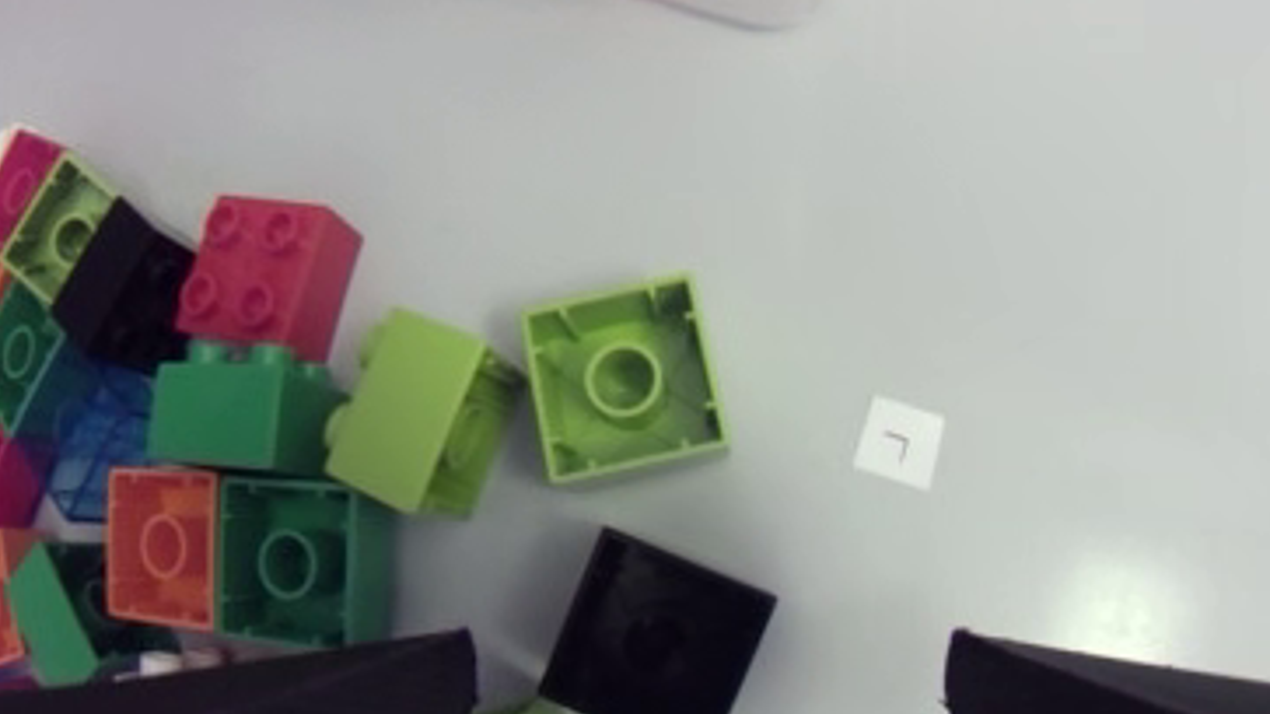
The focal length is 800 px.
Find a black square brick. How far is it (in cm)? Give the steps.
Location: (659, 642)
Opposite edges: (569, 609), (740, 681)
Span in the image = sqrt((740 - 569)**2 + (681 - 609)**2) = 186 px
Actual span ~ 3.1 cm
Distance = focal length * actual span / span in the image = 800 * 3.1 / 186 = 13.3 cm
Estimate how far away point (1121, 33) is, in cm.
16.7
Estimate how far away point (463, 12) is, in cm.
16.7
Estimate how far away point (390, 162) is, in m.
0.16
